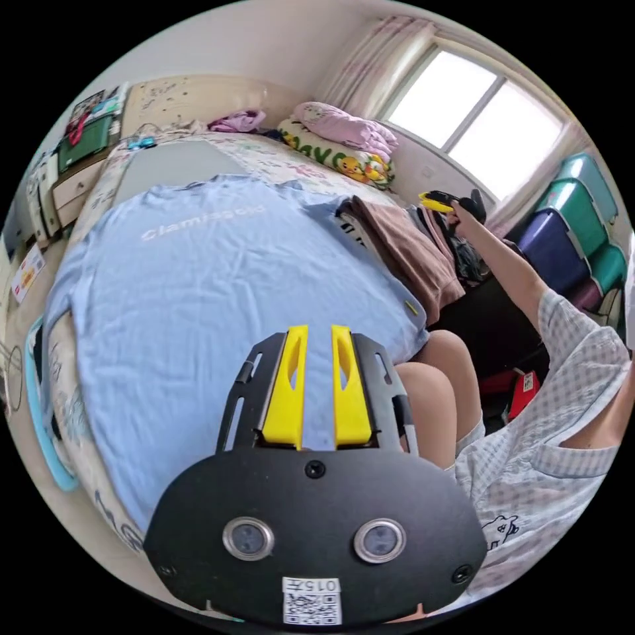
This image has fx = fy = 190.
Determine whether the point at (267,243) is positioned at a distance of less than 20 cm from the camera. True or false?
false

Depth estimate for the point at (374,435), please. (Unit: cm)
approximately 6.0 cm

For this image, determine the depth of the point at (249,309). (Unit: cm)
approximately 24.1 cm

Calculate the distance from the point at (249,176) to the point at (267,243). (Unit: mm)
approximately 352 mm

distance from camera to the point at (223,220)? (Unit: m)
approximately 0.317 m

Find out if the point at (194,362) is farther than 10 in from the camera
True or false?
false

